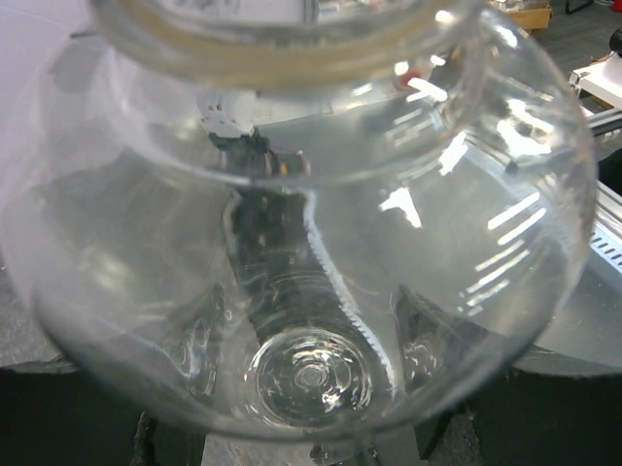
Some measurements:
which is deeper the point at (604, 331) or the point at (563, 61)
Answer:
the point at (563, 61)
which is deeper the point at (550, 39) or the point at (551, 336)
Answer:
the point at (550, 39)
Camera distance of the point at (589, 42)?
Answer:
~2.68 m
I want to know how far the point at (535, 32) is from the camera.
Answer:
~2.80 m
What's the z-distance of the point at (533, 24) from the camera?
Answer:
~2.65 m
